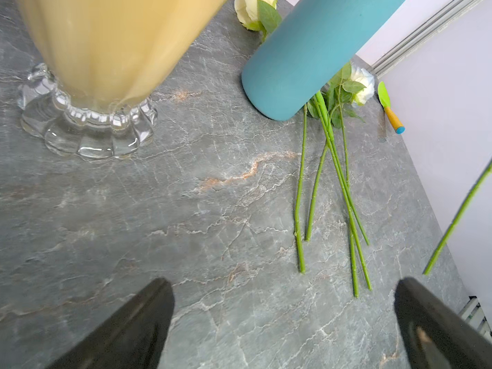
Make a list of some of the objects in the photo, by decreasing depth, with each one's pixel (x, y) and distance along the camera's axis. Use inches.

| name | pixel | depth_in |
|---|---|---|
| green spatula | [382, 94] | 29.5 |
| white rose | [361, 75] | 20.2 |

